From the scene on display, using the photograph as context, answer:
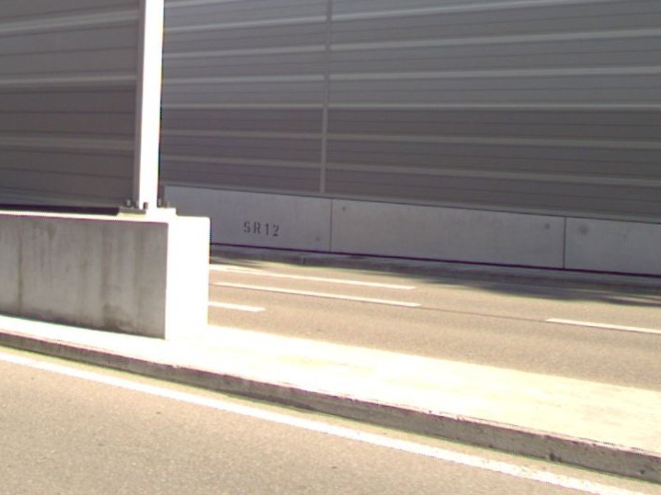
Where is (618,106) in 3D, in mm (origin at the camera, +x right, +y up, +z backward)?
(3950, 1952, -13403)

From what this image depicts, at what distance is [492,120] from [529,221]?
5.19ft

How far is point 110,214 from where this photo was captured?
23.6 feet

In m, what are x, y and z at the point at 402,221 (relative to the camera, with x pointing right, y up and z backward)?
(1.12, 0.42, -15.28)

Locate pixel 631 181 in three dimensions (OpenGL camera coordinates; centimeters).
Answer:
(408, 93, -1338)

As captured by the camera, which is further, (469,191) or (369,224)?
(369,224)

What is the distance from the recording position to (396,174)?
50.3 feet

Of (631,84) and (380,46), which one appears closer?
(631,84)

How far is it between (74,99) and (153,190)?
1104 mm

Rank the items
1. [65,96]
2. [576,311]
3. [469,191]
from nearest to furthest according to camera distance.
[65,96], [576,311], [469,191]

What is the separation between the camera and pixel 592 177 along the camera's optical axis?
1368 cm

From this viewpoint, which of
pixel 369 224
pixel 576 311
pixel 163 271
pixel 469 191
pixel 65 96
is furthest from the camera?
pixel 369 224

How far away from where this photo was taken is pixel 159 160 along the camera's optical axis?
6.94m

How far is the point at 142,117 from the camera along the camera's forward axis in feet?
22.4

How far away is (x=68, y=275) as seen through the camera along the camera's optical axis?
7.12 m

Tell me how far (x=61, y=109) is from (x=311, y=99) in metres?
9.08

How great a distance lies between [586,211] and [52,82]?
871 centimetres

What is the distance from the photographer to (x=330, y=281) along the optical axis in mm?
13325

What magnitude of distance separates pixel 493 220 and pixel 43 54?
860cm

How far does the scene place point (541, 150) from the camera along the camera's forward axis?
46.0 feet

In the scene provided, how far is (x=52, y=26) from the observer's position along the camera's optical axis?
7.34 metres

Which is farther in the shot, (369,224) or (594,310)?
(369,224)

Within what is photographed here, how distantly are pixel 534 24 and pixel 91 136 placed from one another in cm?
867
